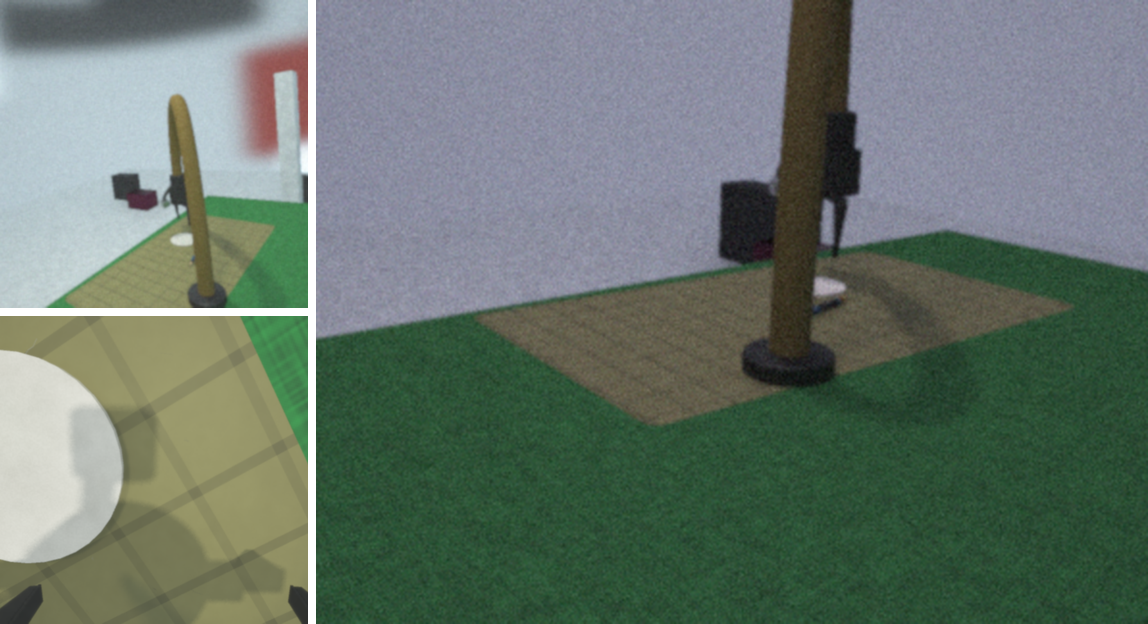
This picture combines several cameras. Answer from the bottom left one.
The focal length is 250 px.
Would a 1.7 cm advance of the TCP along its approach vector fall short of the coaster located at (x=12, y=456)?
yes
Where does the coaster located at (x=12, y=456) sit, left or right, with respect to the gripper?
left
